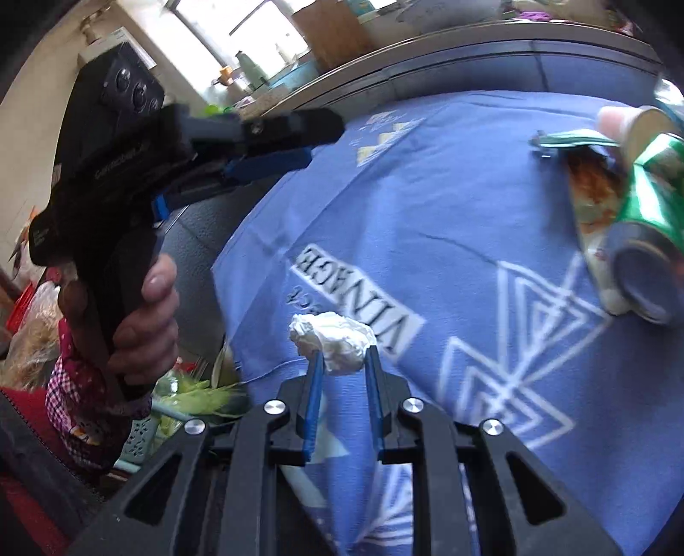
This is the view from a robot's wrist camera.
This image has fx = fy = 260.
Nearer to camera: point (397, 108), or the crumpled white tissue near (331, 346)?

the crumpled white tissue near (331, 346)

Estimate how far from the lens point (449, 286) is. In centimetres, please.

17.4 cm

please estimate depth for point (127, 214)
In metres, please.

0.091 m

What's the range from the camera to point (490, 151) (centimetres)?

22.1 cm

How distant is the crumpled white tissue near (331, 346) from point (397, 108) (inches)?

21.3 in

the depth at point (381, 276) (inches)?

8.4 in

